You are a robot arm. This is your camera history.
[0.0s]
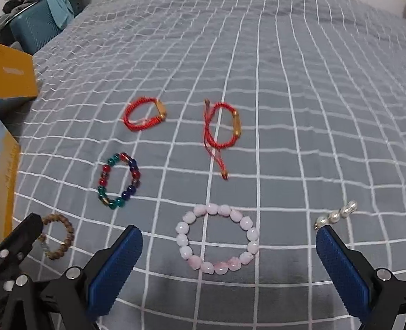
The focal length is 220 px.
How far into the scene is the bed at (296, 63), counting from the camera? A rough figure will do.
36 cm, roughly.
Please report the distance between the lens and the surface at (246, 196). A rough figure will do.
Approximately 21 cm.
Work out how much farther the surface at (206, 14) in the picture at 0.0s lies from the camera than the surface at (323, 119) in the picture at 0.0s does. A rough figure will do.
31 cm farther.
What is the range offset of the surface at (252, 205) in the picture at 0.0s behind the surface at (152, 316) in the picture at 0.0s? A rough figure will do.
That's about 5 cm.
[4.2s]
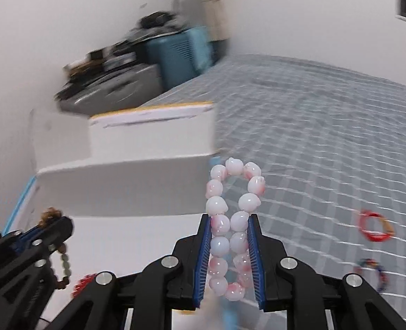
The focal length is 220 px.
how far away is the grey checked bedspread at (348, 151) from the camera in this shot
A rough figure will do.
Roughly 47 cm.
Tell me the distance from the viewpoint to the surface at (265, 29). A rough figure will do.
I'd estimate 98 cm.
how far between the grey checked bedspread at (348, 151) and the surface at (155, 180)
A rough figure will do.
Close to 48 cm.
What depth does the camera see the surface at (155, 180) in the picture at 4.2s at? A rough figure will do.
Estimated at 32 cm.
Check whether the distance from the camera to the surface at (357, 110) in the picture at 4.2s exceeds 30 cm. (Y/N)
Y
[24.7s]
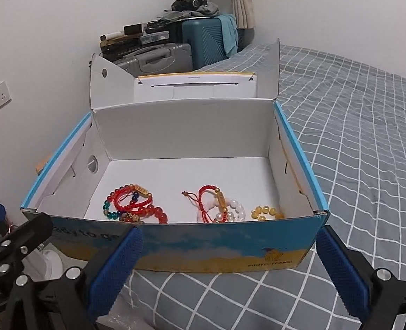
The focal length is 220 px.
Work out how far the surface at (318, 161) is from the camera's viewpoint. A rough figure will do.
Its depth is about 38 cm.
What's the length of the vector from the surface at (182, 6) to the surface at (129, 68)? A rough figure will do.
roughly 52 cm
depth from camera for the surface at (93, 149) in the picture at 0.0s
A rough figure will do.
27 cm.
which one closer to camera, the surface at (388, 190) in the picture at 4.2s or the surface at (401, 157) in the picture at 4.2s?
The surface at (388, 190) in the picture at 4.2s is in front.
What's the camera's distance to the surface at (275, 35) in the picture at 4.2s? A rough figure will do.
Depth: 97 cm.
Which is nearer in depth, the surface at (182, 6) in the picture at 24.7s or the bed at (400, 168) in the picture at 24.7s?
That would be the bed at (400, 168) in the picture at 24.7s.
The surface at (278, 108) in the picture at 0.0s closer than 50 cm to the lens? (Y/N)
Y
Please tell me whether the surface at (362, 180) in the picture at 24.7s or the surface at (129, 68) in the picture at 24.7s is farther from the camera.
The surface at (129, 68) in the picture at 24.7s, by depth.
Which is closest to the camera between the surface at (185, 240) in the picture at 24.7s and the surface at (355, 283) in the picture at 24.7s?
The nearer one is the surface at (355, 283) in the picture at 24.7s.
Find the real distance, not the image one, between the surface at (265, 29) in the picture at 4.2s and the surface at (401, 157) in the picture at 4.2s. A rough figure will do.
Looks like 95 cm.
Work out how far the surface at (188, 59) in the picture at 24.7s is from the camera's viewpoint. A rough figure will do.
About 96 cm.
